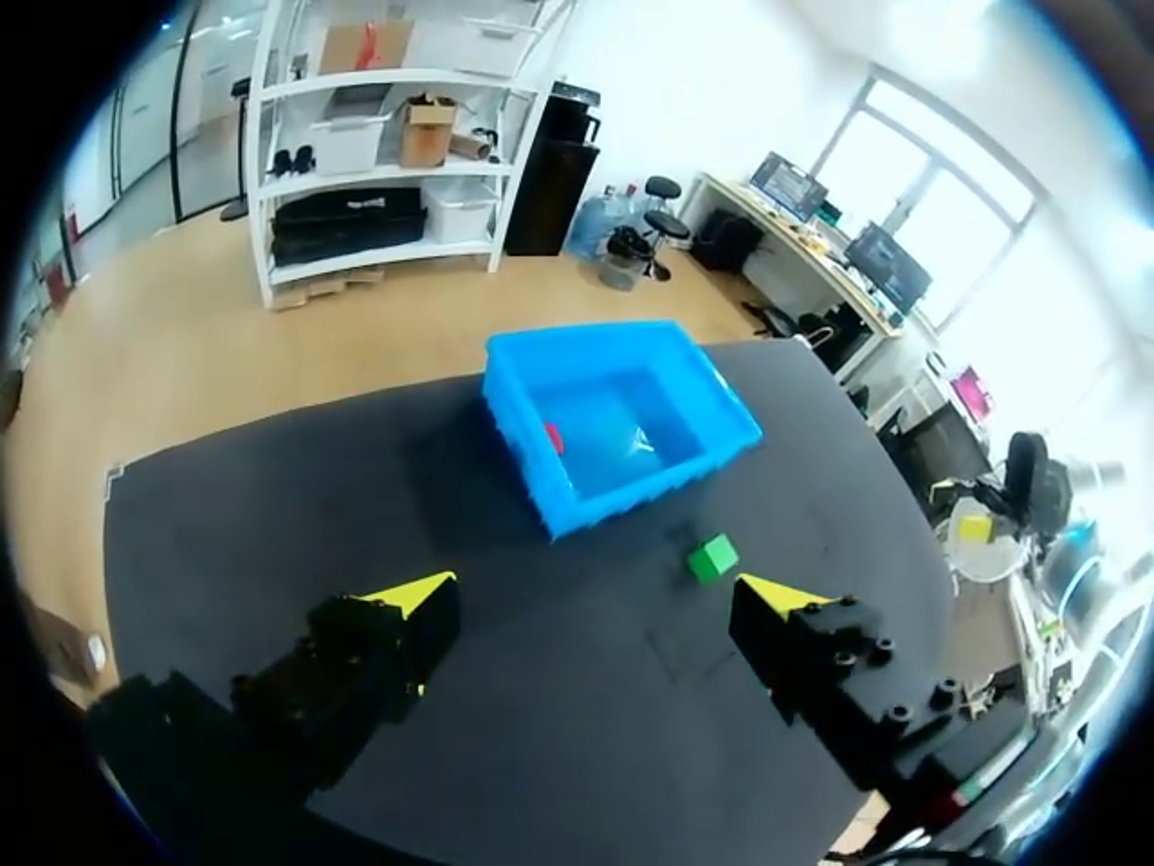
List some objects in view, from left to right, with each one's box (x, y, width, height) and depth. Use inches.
1. white plastic storage box: [422, 177, 76, 67], 52.1 in
2. blue plastic bin: [483, 321, 280, 217], 14.9 in
3. blue water jug: [564, 186, 51, 74], 75.2 in
4. black stool: [644, 209, 47, 72], 76.4 in
5. black stool: [646, 175, 36, 36], 75.5 in
6. wooden desk: [680, 173, 223, 209], 86.8 in
7. green cube: [687, 534, 52, 51], 12.0 in
8. black computer tower: [691, 209, 72, 65], 96.2 in
9. computer monitor: [750, 153, 78, 69], 81.7 in
10. computer monitor: [844, 224, 88, 90], 73.7 in

